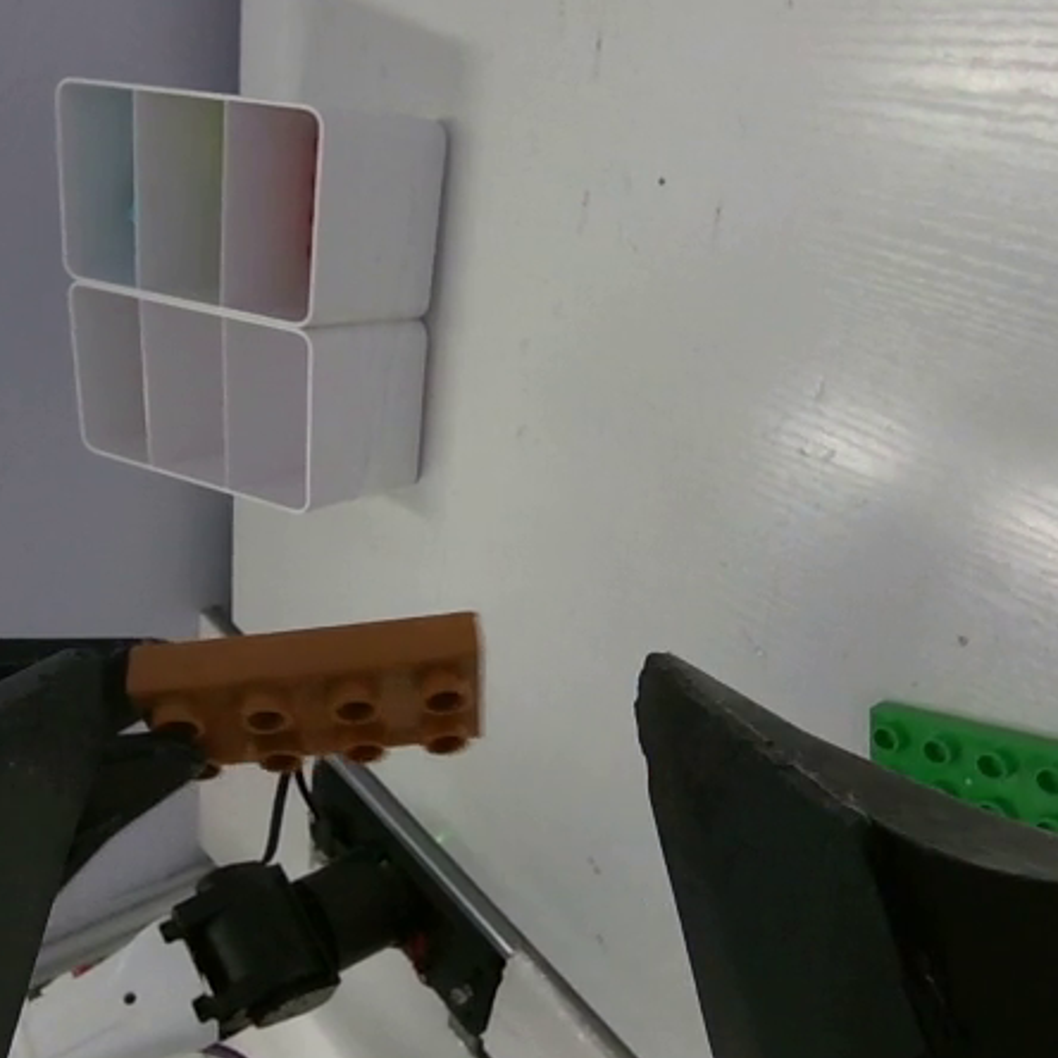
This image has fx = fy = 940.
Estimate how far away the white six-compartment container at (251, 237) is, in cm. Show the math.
Actual size ~ 19.1 cm
Edges: (220, 487), (253, 100)
Apparent size = sqrt((253 - 220)**2 + (487 - 100)**2) = 388 px
Distance from the camera = focal length * actual size / apparent size = 940 * 19.1 / 388 = 46.3 cm
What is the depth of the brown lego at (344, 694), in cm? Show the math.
Actual size ~ 5.7 cm
Edges: (151, 715), (479, 681)
Apparent size = sqrt((479 - 151)**2 + (715 - 681)**2) = 330 px
Distance from the camera = focal length * actual size / apparent size = 940 * 5.7 / 330 = 16.2 cm
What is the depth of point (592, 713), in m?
0.435
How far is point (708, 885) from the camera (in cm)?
11.5
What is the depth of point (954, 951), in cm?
6.3
